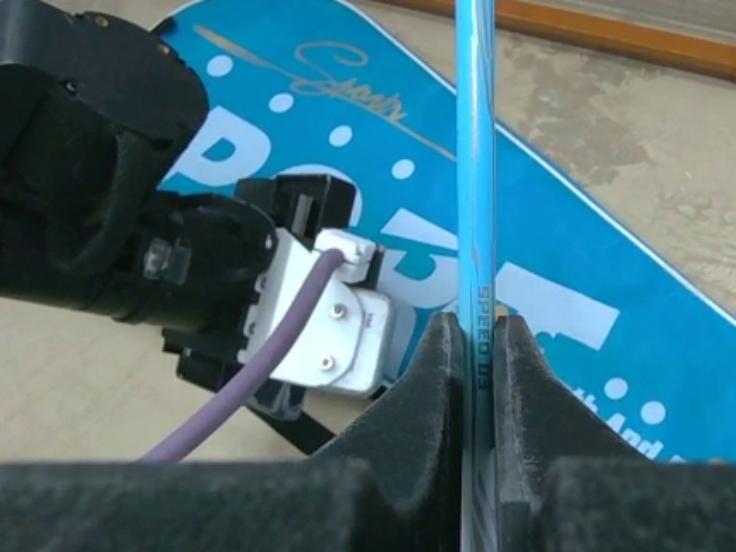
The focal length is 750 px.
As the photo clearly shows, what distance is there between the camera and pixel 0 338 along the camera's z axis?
550mm

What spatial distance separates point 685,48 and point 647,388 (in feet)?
0.847

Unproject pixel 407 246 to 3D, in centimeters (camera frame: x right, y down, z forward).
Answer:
(2.7, -2.0, 48.4)

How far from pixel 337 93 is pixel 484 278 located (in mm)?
465

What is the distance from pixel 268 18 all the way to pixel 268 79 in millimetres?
78

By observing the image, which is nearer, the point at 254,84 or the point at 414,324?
the point at 414,324

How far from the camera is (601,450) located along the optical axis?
0.079 metres

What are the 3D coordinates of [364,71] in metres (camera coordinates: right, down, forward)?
(-0.001, -0.158, 0.579)

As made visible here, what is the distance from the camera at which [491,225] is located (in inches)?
5.20

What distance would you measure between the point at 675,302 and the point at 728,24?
25.3cm

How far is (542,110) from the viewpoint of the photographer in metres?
0.528

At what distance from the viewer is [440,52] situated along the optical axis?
1.922 ft

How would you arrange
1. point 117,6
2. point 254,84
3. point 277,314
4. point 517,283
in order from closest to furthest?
point 277,314 < point 517,283 < point 254,84 < point 117,6

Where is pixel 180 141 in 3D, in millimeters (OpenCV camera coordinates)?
(-62, -46, 264)

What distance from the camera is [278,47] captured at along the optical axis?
0.622 m

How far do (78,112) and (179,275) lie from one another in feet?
0.294

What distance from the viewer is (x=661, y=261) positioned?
0.427 m

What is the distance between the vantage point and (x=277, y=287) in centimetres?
32.7

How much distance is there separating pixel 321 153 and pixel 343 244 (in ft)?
0.821

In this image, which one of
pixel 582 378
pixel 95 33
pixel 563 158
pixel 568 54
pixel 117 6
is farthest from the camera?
pixel 117 6

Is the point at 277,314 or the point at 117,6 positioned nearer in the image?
the point at 277,314

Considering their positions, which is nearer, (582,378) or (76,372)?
(582,378)

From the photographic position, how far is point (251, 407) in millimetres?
362
